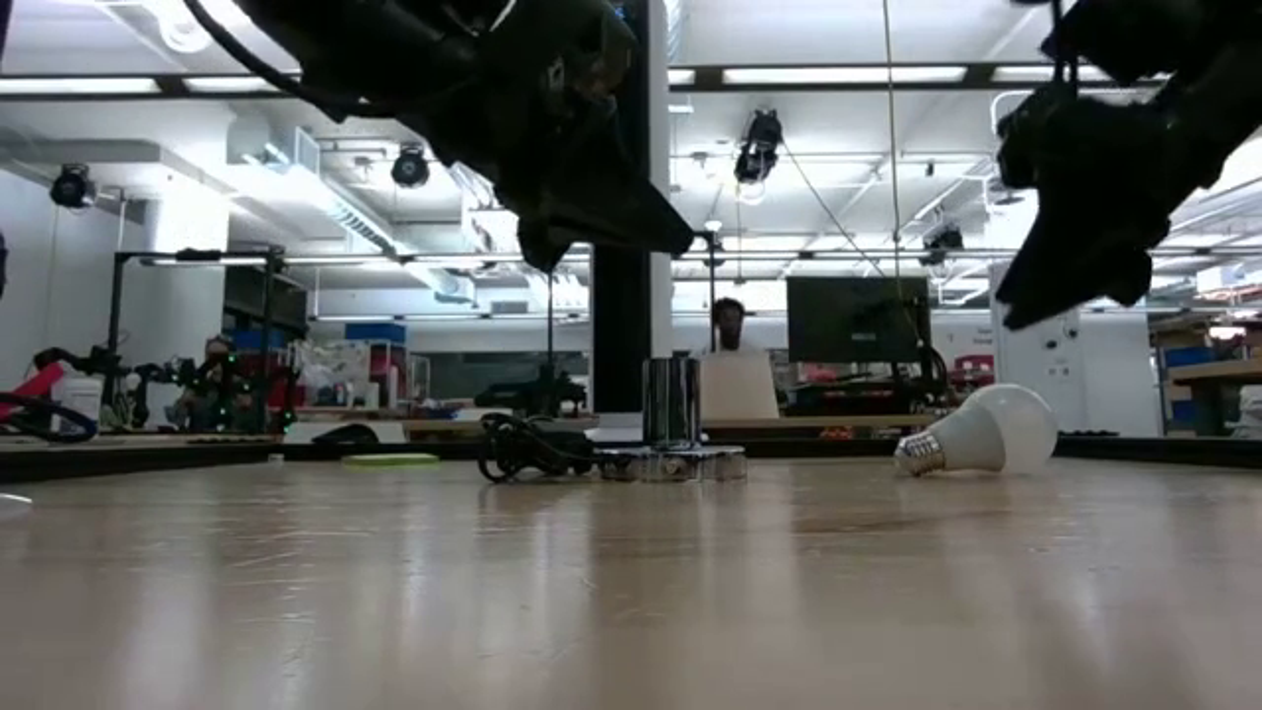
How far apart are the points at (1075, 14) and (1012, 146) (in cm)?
8.1
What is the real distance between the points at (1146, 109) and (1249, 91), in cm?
4.6
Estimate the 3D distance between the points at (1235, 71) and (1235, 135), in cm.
3.5
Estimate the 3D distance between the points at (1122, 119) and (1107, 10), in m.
0.107
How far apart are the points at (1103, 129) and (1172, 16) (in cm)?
11.3
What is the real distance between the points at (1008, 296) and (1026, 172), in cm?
10.9
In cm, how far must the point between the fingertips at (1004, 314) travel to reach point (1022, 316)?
2.3
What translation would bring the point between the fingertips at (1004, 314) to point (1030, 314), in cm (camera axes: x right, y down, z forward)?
2.3, -0.1, 1.0
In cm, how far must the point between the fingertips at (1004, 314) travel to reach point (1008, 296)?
2.6
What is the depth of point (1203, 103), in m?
0.375
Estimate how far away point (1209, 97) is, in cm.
37.4
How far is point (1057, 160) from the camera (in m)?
0.420
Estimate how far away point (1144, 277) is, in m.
0.432
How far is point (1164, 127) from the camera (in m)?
0.326
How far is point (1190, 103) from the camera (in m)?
0.378
